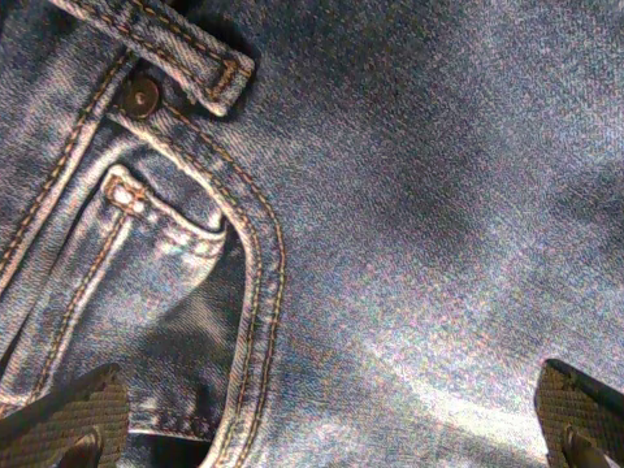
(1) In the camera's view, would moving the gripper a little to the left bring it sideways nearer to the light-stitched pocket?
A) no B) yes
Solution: B
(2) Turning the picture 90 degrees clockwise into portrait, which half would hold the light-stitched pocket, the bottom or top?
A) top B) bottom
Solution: A
